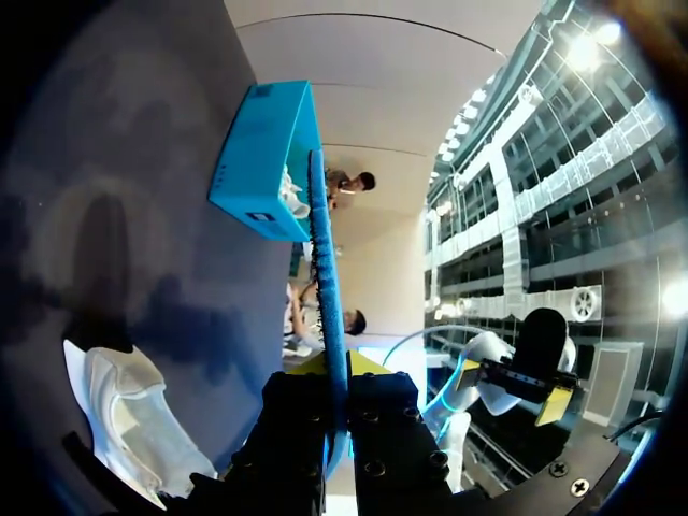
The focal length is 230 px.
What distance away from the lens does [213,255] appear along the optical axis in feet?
1.286

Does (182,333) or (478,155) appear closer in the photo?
(182,333)

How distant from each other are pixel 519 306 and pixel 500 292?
3.823 feet

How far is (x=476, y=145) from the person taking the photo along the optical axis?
4.930 metres

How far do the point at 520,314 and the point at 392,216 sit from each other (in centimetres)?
334.4

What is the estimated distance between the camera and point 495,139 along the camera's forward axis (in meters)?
4.037

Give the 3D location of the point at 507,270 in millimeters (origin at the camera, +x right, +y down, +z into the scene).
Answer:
(3507, 151, 3886)

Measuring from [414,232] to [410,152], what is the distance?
3.224ft

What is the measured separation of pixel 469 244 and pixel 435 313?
2440 mm

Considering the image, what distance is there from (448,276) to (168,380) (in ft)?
24.188

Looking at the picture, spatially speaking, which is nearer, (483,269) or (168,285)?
(168,285)

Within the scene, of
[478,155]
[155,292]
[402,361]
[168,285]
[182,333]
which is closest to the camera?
[155,292]

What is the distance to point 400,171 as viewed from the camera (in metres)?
2.372

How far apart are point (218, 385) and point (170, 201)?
397 mm

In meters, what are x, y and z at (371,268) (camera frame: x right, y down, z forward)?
(0.324, 0.055, 2.503)

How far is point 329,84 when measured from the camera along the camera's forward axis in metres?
1.435

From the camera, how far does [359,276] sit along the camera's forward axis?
8.082ft

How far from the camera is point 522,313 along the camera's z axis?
331.4cm

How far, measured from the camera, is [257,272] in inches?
24.94

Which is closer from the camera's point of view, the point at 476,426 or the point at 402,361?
the point at 402,361

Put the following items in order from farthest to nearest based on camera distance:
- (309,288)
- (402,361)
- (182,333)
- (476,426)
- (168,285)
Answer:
(476,426) → (309,288) → (402,361) → (182,333) → (168,285)

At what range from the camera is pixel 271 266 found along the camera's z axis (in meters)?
0.751

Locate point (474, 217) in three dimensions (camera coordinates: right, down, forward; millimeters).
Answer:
(3697, -1271, 5496)
